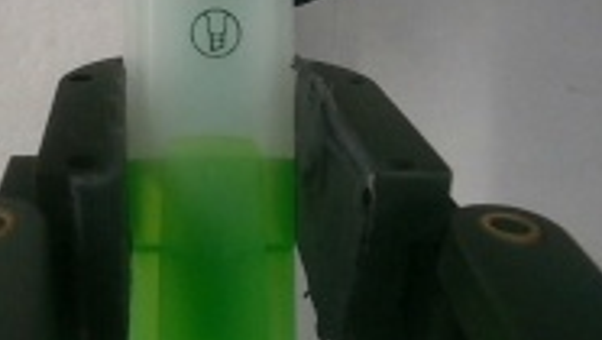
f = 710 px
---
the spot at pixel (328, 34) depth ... 6 inches
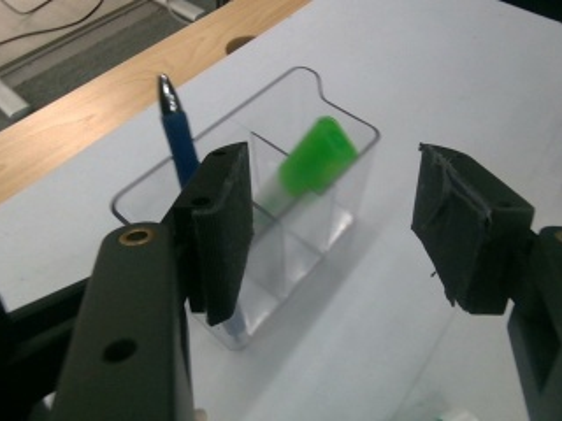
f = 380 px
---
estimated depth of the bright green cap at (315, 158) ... 7 inches
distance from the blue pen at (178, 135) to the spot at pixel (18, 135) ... 11 inches
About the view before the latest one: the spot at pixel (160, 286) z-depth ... 3 inches
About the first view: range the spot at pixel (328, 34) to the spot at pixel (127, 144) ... 3 inches
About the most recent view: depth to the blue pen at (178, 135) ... 7 inches
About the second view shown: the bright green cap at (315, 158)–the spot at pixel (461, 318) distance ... 6 inches
